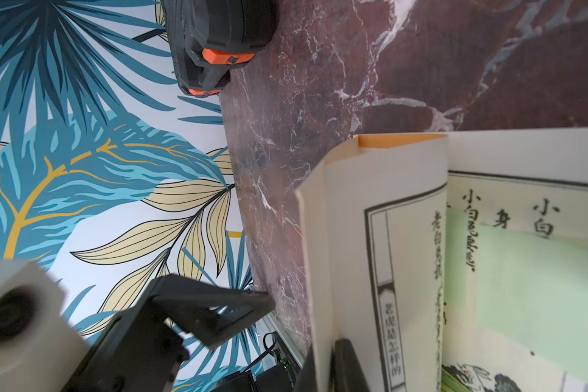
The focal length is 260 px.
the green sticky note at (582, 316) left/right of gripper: Right.
